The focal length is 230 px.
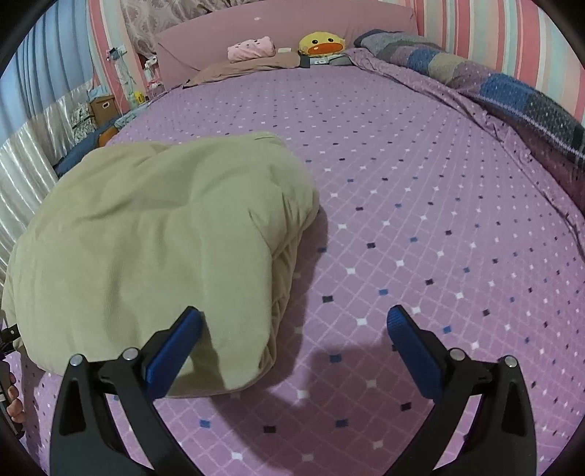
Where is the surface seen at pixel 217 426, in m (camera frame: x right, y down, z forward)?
(-0.058, 0.142, 0.121)

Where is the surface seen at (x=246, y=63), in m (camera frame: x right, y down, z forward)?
(-0.279, -1.058, 1.020)

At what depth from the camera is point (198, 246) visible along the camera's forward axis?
0.449ft

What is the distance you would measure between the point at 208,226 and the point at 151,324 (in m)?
0.075

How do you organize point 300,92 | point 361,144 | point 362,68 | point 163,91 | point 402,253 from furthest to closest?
1. point 163,91
2. point 362,68
3. point 300,92
4. point 361,144
5. point 402,253

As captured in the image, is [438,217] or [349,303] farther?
[438,217]

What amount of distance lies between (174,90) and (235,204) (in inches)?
57.04

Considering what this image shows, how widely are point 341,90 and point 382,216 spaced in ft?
1.821

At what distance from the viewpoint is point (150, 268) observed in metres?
0.126

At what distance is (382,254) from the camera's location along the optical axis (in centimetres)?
20.5

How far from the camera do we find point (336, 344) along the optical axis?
15.9 centimetres

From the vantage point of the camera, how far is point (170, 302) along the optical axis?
0.120 metres

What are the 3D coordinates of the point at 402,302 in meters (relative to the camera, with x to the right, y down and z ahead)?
(0.093, 0.053, 0.172)

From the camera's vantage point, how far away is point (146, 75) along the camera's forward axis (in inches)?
45.83

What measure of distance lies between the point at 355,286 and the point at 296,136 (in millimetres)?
293

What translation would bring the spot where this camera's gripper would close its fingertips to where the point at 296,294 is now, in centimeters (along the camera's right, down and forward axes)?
(0.1, 0.9, 6.1)

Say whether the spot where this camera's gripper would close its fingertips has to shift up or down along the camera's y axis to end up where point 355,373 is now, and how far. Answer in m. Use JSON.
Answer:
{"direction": "down", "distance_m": 0.062}

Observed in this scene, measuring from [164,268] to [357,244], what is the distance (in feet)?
0.558

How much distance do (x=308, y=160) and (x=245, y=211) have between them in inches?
8.10

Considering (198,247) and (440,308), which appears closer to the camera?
(198,247)

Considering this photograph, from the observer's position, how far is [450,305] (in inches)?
6.34

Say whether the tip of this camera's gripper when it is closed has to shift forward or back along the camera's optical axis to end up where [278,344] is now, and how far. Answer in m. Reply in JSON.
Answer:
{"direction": "forward", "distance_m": 0.035}

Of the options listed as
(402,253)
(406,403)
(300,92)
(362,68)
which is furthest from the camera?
(362,68)

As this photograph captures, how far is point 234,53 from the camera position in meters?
1.011

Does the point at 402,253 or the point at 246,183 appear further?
the point at 402,253

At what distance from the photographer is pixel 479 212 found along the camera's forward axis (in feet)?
0.726

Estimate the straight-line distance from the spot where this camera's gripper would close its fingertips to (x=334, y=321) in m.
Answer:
0.060
